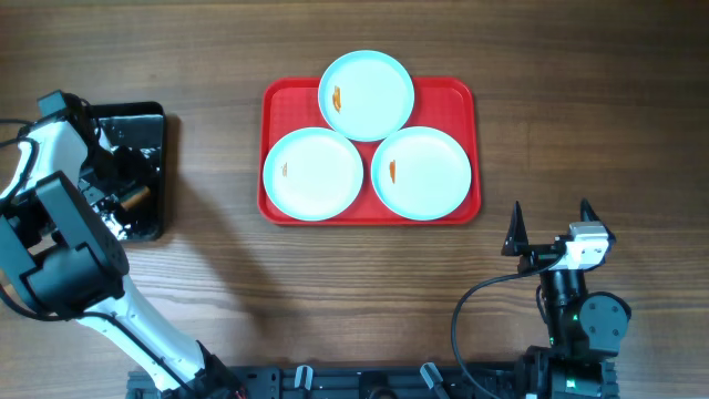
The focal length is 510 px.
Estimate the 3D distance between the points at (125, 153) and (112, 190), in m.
0.067
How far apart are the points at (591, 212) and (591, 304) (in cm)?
17.7
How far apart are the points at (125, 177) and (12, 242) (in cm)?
36.2
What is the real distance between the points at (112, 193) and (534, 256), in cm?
66.5
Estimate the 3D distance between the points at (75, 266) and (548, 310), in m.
0.576
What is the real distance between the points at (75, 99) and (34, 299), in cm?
39.8
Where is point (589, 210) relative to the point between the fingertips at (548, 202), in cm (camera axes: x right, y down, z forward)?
5.1, 1.1, -2.1
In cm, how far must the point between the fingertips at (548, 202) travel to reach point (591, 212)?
5.8
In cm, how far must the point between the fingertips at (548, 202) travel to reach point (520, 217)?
6.2
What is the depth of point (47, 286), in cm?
49.9
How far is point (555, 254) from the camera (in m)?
0.684
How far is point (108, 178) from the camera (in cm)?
79.6
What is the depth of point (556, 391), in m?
0.626
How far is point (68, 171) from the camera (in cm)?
58.2
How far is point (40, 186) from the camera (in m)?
0.493
